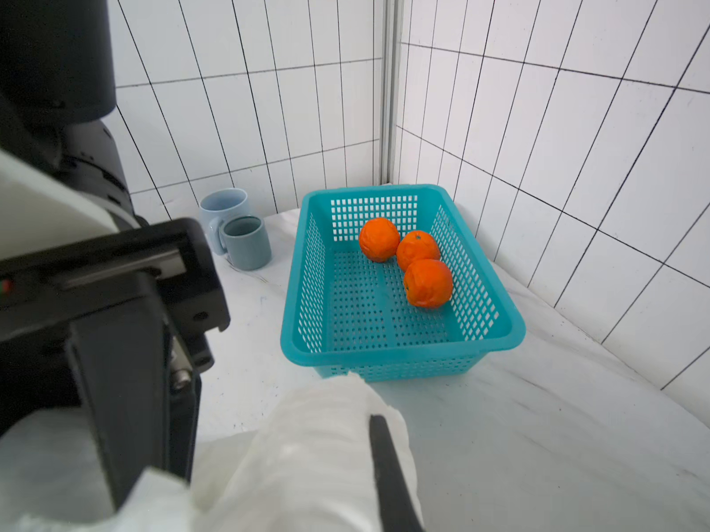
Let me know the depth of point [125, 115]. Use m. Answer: About 0.527 meters from the camera.
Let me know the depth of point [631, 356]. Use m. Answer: About 0.389 meters from the camera.
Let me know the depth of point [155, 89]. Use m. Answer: About 0.527 meters from the camera.
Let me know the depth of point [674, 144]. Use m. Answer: About 0.297 meters from the camera.
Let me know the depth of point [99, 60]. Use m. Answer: About 0.114 meters from the camera.
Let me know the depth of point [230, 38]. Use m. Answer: About 0.537 meters from the camera.
